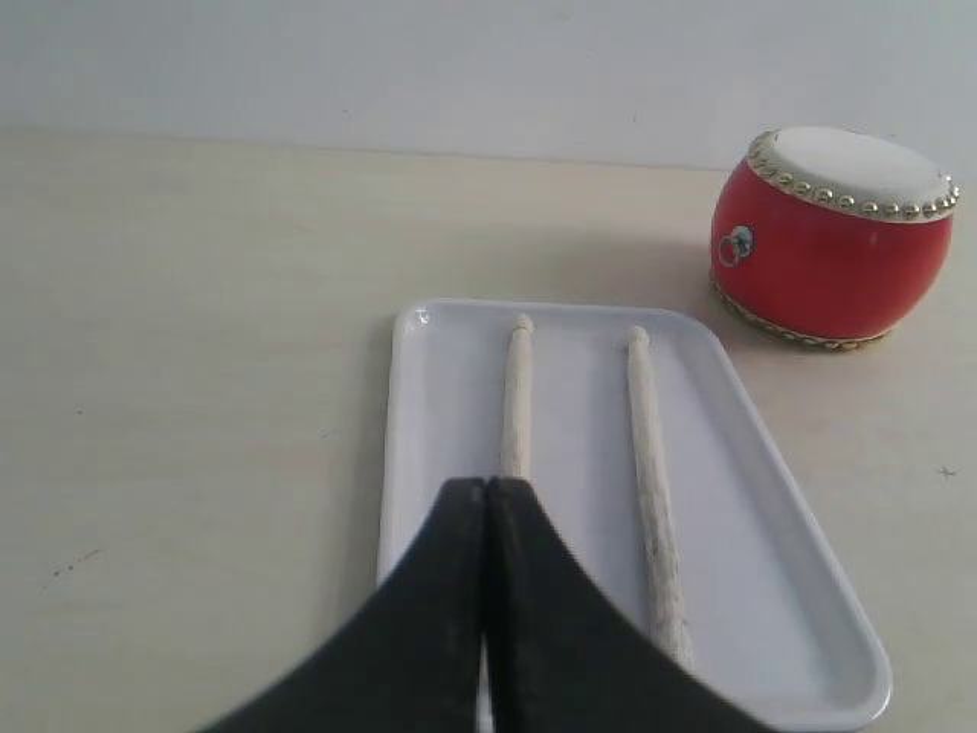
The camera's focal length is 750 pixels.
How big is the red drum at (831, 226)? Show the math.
Physical size ≈ 14.0 cm
Endpoints: (797, 340), (860, 134)
Size in pixels = √((860 - 797)² + (340 - 134)²) = 215 px
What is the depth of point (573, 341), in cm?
45.6
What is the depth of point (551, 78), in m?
0.637
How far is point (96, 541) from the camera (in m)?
0.310
